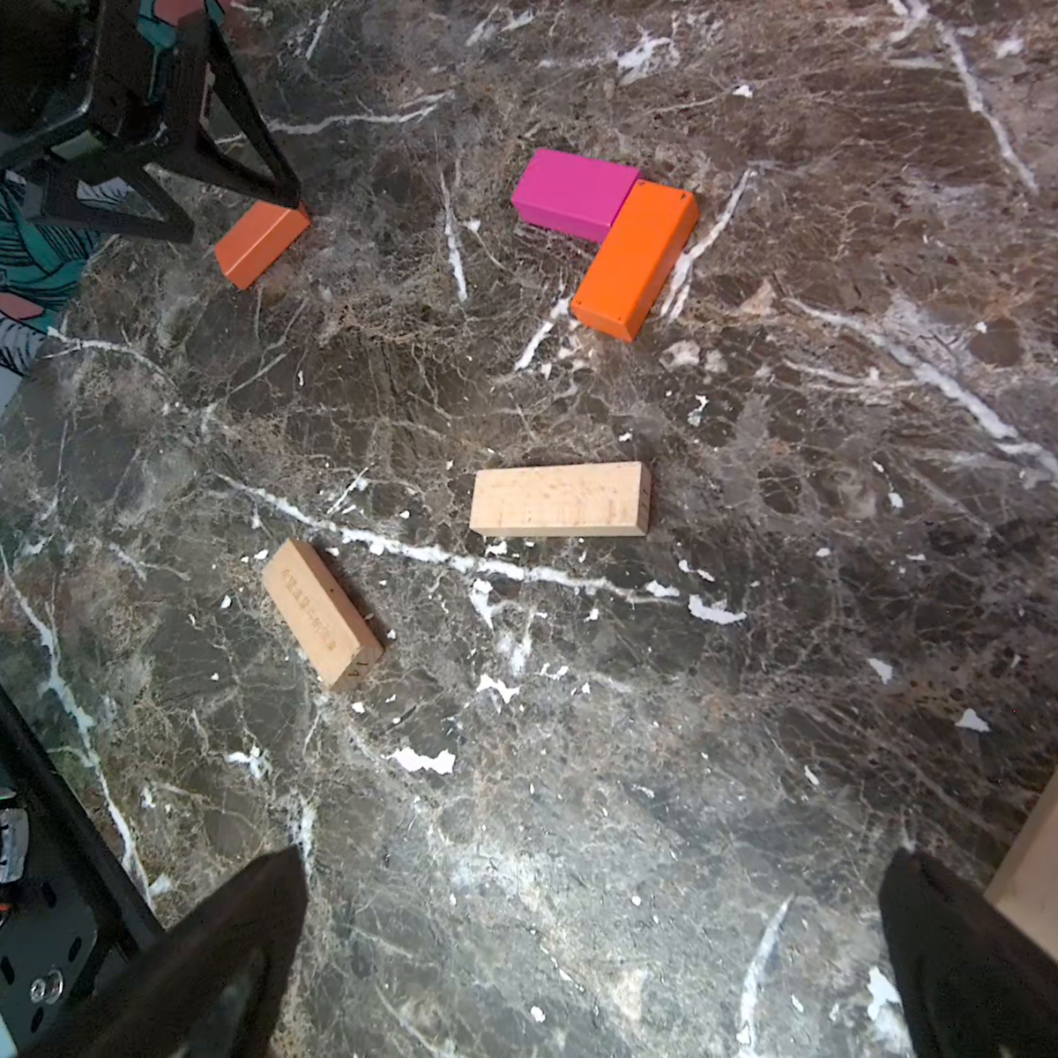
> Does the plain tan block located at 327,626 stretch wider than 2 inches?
no
